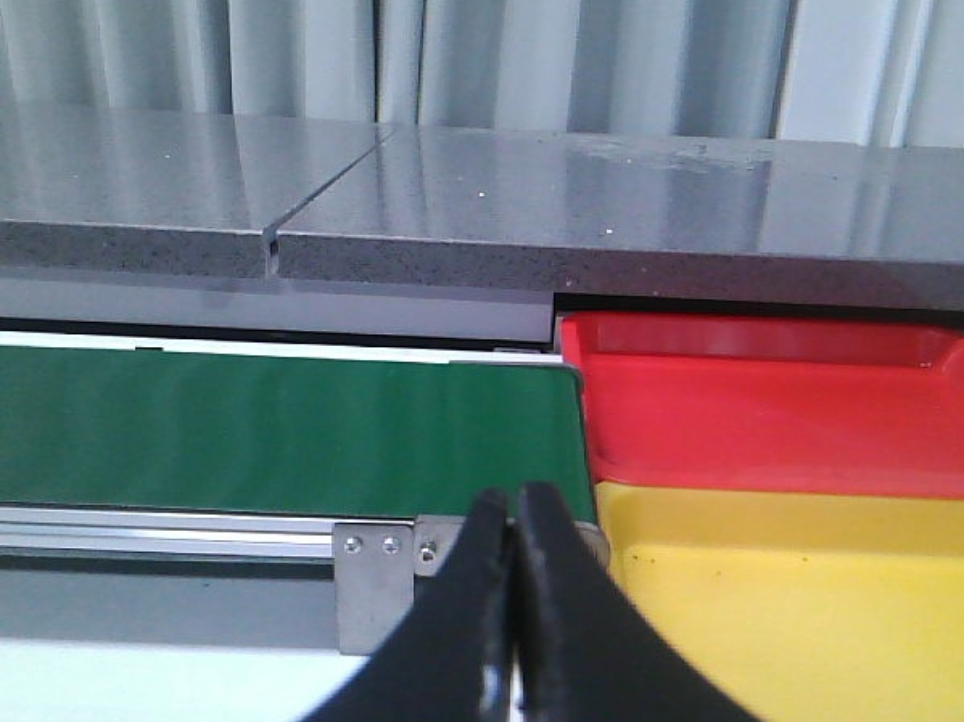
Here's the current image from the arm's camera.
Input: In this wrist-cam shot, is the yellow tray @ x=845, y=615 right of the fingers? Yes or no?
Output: Yes.
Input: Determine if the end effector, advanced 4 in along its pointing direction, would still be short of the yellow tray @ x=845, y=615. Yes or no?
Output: Yes.
